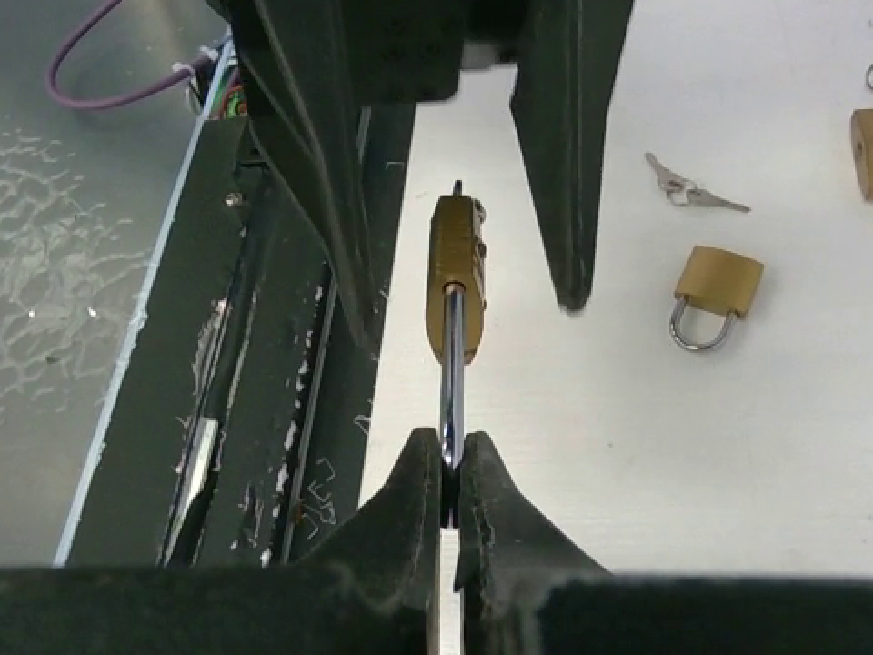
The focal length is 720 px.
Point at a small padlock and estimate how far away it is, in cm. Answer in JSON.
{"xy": [719, 290], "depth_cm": 36.1}
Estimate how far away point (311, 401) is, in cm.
41.1
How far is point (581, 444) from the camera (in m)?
0.355
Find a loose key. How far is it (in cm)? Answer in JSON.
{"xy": [688, 190], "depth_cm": 40.6}
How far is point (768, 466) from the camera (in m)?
0.330
